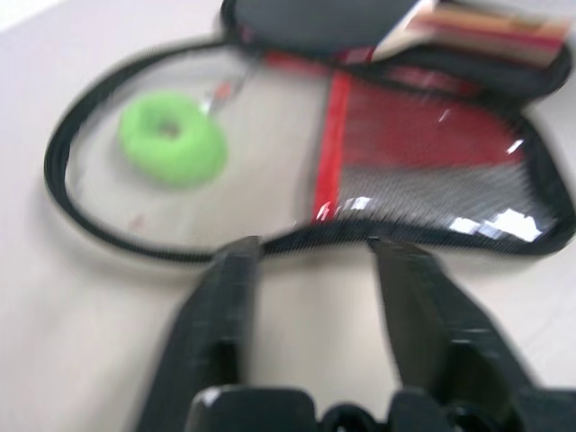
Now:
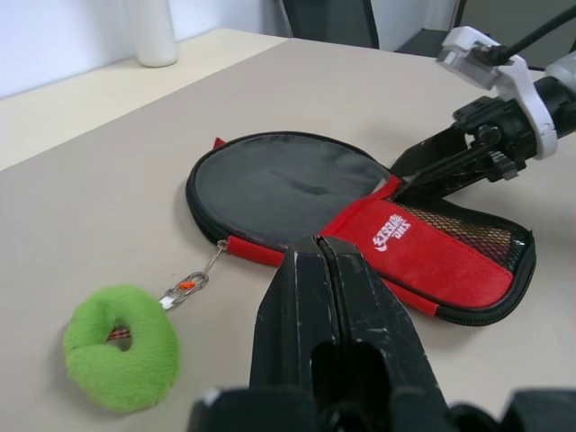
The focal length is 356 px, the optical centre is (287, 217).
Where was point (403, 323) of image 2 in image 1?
on the gripper
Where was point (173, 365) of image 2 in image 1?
[222, 151]
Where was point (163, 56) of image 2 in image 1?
out of view
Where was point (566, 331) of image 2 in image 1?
out of view
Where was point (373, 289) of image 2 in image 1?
on the gripper
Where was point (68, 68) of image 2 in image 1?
out of view
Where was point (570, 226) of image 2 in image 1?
out of view
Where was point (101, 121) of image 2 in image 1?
out of view
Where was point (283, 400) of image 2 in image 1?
on the gripper
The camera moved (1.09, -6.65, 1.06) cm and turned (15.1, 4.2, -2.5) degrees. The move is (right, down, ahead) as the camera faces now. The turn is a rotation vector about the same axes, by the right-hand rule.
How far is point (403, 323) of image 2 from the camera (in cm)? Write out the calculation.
Same point in image 1: it moves with the camera, so can't triangulate
Depth by eye: about 6.5 cm
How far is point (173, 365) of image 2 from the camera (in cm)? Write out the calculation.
Same point in image 1: (222, 151)
Lens distortion: small
Corrected for the turn = (222, 151) rotated by (-15.1, -4.2, 2.5) degrees = (197, 242)
Shift in y = 242 - 365 = -123 px
Pixels from centre = 242 - 217 = 25 px
Depth = (focal length * move down - pixels from centre * move ahead) / shift = (356 * (-6.65) - 25 * 1.06) / (-123) = (-2367.4 - 26.5) / (-123) = -2393.9 / (-123) = 19.5 cm
